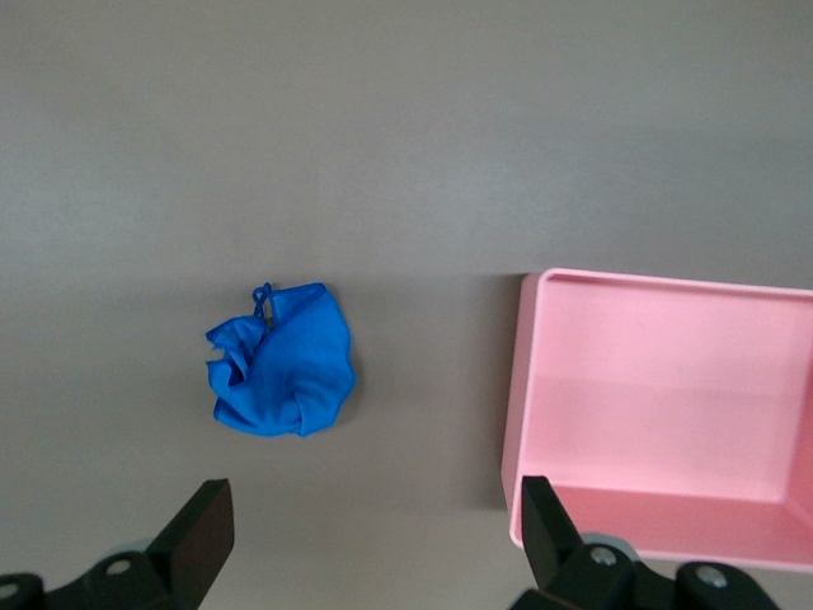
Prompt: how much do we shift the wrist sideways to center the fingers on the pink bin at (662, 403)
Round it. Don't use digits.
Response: Twenty-eight centimetres right.

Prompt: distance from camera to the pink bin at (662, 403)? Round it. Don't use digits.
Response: Fifty-one centimetres.

